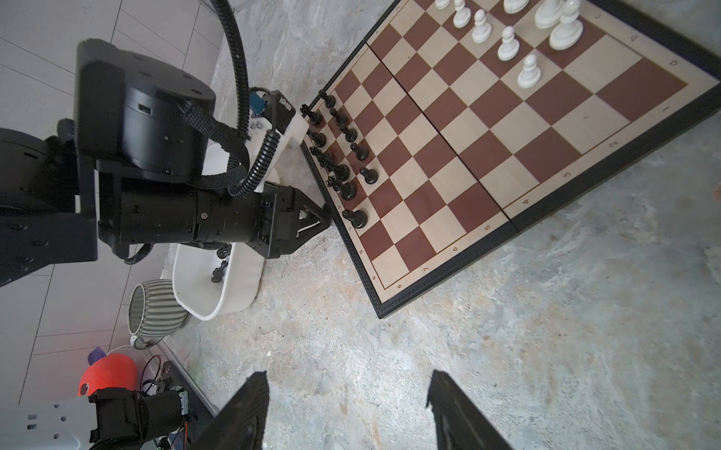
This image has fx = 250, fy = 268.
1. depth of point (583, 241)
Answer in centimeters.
It's roughly 19.4 cm from the lens.
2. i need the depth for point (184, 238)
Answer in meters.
Around 0.213 m.
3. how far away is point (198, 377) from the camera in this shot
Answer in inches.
18.1 in, roughly.
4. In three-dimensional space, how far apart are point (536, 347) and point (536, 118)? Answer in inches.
That's roughly 6.8 in.
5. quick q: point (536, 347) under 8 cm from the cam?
no
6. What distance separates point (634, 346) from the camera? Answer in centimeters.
Roughly 17.2 cm from the viewpoint.
